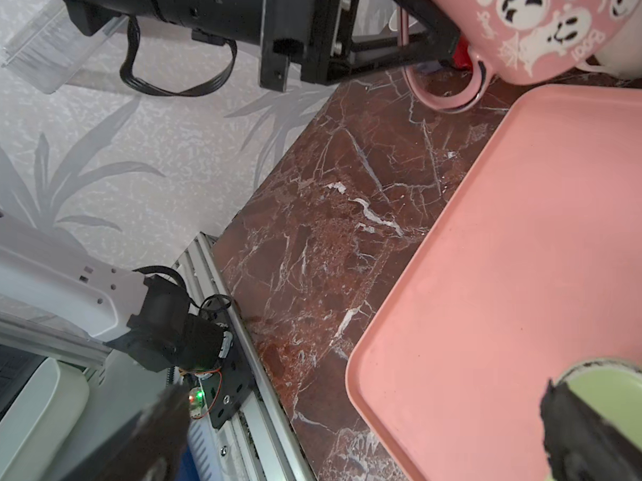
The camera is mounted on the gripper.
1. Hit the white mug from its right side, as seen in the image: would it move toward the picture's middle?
Yes
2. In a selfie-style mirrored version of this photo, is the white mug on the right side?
No
